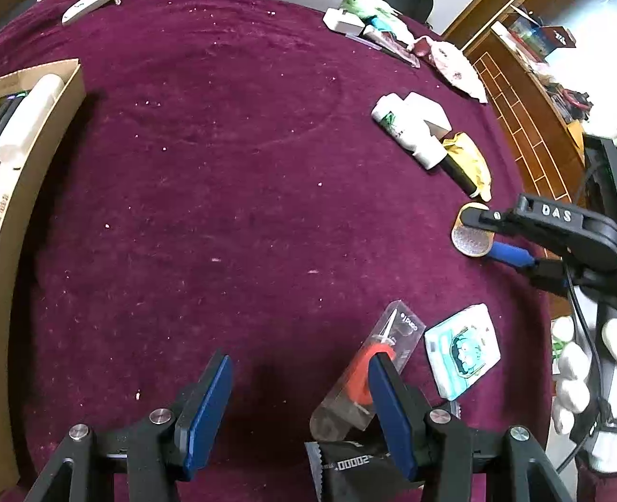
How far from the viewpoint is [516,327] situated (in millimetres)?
251

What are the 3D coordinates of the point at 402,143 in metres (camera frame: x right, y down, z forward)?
(0.090, -0.105, 0.256)

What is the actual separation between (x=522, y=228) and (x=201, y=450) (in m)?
0.228

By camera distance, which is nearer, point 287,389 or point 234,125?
point 287,389

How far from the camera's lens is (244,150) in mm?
200

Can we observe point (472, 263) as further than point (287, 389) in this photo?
Yes

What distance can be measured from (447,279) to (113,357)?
25.2 cm

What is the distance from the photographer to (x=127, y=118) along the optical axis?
0.575 ft

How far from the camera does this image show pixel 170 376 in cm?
13.3

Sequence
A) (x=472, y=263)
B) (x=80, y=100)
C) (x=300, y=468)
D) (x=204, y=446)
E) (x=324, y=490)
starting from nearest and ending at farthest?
(x=204, y=446) → (x=324, y=490) → (x=300, y=468) → (x=80, y=100) → (x=472, y=263)

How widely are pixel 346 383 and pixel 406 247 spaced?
0.116 metres

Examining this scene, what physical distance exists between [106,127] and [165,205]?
0.306ft

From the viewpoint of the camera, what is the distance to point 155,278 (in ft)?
0.488

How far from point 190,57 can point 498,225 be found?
12.15 inches

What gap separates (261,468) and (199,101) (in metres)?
0.265

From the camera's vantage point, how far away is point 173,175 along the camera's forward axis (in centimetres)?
17.4

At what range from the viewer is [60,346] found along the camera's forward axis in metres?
0.112

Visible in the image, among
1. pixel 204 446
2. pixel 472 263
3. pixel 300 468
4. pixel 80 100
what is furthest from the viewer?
pixel 472 263

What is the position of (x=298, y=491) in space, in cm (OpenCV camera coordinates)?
(-0.5, 14.4, 13.1)

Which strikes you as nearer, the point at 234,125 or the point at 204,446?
the point at 204,446

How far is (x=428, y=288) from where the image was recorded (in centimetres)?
21.6

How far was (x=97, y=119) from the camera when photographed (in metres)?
0.166

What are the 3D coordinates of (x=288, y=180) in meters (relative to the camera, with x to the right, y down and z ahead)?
(-0.014, -0.051, 0.203)
